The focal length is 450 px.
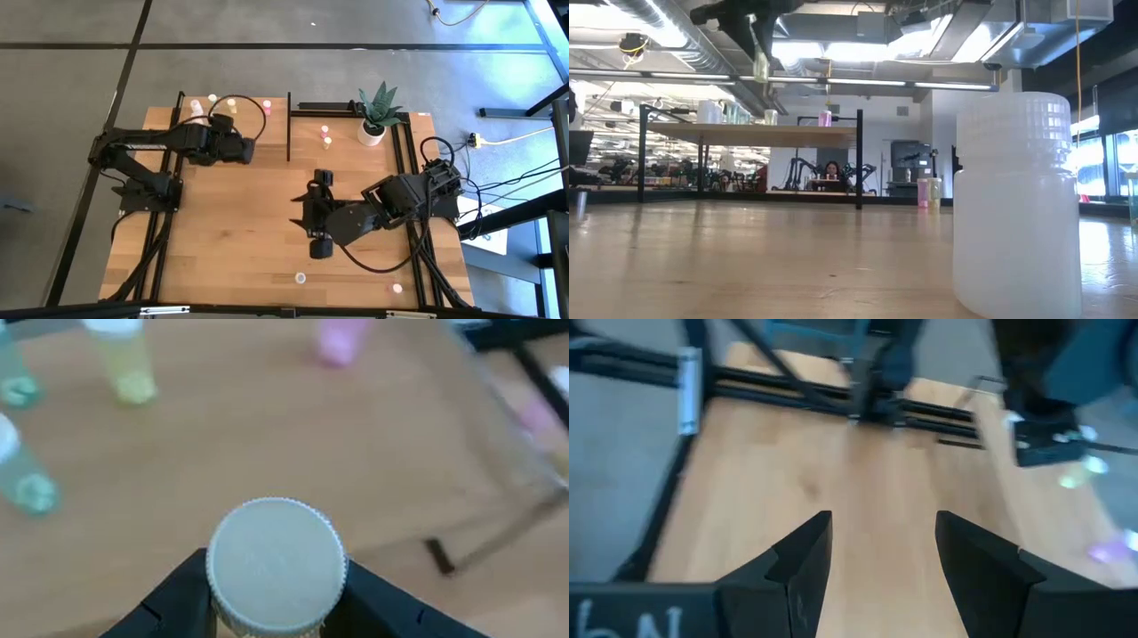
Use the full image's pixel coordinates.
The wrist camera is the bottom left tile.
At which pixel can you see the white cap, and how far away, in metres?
[223, 606], 0.084 metres

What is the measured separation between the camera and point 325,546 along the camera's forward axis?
9.0 centimetres

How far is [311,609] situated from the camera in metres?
0.086

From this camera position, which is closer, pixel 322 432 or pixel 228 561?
pixel 228 561

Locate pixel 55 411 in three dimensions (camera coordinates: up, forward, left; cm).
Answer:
(4.0, 25.4, 13.7)

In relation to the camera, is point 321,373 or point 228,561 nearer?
point 228,561

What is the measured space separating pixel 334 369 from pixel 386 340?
1.66 inches

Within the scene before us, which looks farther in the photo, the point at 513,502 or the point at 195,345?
the point at 195,345

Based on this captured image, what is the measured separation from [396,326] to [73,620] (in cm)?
25.9

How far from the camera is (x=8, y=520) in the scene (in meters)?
0.220

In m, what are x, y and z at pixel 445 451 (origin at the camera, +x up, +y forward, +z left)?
(0.014, 0.262, -0.087)

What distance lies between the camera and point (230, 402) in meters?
0.267

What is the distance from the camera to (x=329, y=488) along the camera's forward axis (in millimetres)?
246

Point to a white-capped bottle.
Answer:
[276, 571]

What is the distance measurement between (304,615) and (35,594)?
17.6cm

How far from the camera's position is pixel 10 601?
202mm

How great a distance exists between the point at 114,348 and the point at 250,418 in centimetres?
8.3

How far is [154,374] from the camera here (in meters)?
0.272

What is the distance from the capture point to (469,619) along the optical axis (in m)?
0.368
